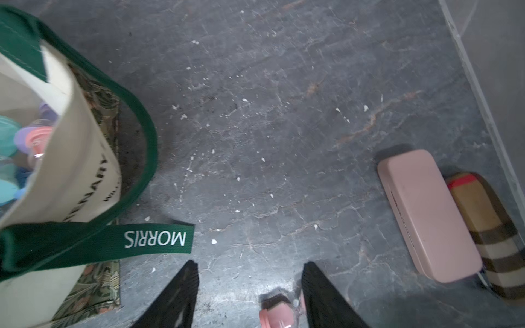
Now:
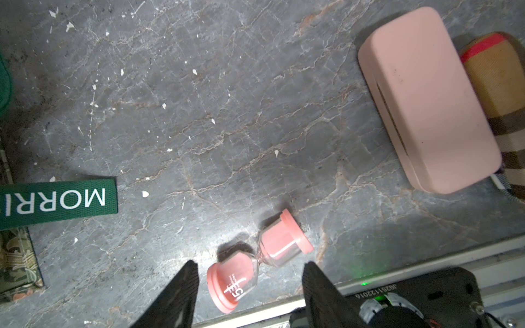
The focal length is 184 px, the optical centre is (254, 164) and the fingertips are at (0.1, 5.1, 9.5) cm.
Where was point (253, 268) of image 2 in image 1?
[294, 318]
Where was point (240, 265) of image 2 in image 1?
[285, 314]
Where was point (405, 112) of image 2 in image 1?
[411, 217]
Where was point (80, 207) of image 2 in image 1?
[168, 245]
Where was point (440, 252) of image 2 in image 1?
out of view
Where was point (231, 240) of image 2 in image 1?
[274, 291]
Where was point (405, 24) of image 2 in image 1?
[410, 159]
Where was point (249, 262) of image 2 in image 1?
[291, 312]
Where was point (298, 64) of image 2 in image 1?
[335, 166]
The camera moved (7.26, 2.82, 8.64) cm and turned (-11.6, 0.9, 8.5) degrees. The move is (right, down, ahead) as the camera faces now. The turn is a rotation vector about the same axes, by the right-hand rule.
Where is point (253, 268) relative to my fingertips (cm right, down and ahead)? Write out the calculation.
Same point in image 1: (294, 318)
Lens distortion: small
Without the rotation = (294, 318) rotated by (11.6, -0.9, -8.5) degrees = (303, 257)
Shift in x = 303 - 253 = 50 px
Pixels from centre = 303 - 254 = 49 px
Depth = (focal length * move right - pixels from centre * move ahead) / shift = (184 * 7.26 - 49 * 8.64) / 50 = (1335.84 - 423.36) / 50 = 912.48 / 50 = 18.2 cm
Right of the camera: about -0.1 cm
Down from the camera: about 9.6 cm
From the fingertips = (right, down, depth) - fingertips = (-0.1, 9.6, 18.2) - (0.1, 5.1, 9.5) = (-0.2, 4.5, 8.7) cm
Would the fingertips close on that exact spot? no
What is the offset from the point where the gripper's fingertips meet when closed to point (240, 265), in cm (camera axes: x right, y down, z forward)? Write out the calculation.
Same point in image 1: (285, 314)
Lens distortion: small
Without the rotation = (285, 314) rotated by (11.6, -0.9, -8.5) degrees = (295, 255)
Shift in x = 295 - 240 = 55 px
Pixels from centre = 295 - 254 = 41 px
Depth = (focal length * move right - pixels from centre * move ahead) / shift = (184 * 7.26 - 41 * 8.64) / 55 = (1335.84 - 354.24) / 55 = 981.6 / 55 = 17.8 cm
Right of the camera: about -1.3 cm
Down from the camera: about 9.1 cm
From the fingertips = (right, down, depth) - fingertips = (-1.3, 9.1, 17.8) - (0.1, 5.1, 9.5) = (-1.4, 4.0, 8.3) cm
Would the fingertips close on that exact spot? no
